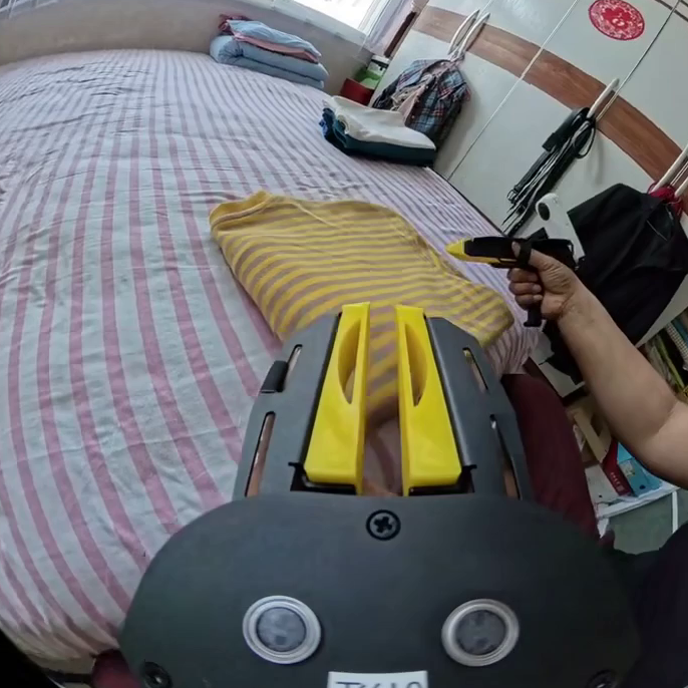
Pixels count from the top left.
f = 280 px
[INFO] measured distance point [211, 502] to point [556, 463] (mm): 495
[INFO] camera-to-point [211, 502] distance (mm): 195
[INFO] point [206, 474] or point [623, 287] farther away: point [623, 287]
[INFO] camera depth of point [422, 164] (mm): 880
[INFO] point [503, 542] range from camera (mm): 44
